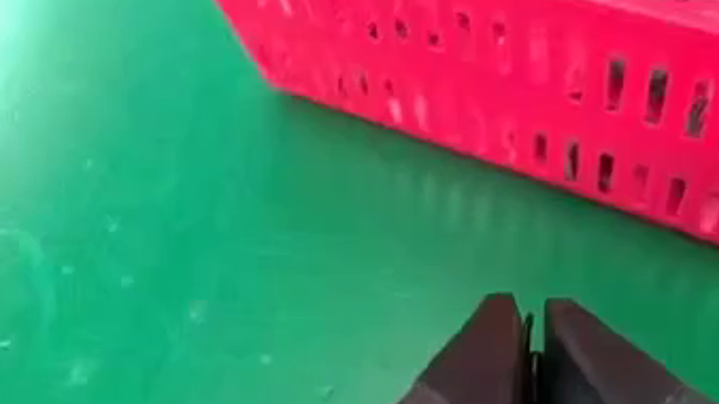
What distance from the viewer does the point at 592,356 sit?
0.260ft

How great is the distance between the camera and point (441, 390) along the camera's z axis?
0.243 ft

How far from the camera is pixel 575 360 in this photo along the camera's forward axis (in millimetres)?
79

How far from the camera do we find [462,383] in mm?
75

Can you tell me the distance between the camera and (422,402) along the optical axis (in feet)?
0.232

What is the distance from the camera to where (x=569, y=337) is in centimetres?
8.6

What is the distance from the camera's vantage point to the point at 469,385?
74 mm
